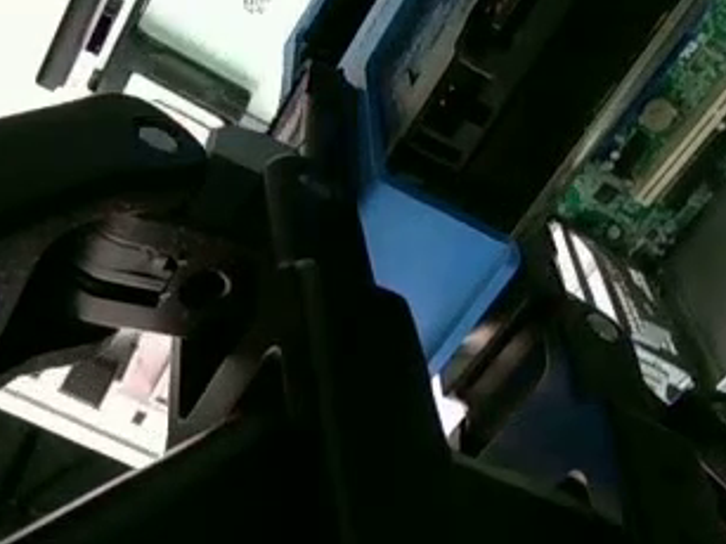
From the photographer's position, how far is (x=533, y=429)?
0.117 m

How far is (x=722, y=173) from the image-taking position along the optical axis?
1.793 feet

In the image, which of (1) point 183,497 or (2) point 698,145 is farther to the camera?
(2) point 698,145

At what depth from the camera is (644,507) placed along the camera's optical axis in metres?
0.091

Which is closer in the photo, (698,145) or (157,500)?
(157,500)

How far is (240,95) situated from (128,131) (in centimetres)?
28.3

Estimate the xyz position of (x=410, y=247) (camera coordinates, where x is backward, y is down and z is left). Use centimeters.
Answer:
(-12.8, -0.3, -0.6)

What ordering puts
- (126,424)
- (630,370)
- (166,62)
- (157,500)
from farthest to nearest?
(126,424) > (166,62) > (630,370) > (157,500)

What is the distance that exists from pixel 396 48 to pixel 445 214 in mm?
36

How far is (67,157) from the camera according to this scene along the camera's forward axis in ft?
0.314

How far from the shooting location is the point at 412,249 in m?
0.128

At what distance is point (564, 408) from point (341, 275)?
34 mm

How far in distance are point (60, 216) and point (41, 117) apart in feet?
0.048

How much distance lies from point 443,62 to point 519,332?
0.126ft

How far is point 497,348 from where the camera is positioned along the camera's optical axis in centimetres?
13.2

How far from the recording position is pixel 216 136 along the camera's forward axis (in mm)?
123

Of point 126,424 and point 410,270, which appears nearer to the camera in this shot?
point 410,270

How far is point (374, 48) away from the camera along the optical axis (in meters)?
0.154

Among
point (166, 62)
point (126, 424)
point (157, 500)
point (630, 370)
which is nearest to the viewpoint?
point (157, 500)

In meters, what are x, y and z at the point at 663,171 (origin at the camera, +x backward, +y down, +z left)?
(-0.540, -0.058, -0.173)

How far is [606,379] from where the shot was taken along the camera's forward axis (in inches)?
4.55

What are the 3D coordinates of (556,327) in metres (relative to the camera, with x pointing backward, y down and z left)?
(-0.123, 0.007, -0.025)

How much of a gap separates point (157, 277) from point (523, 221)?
52 mm
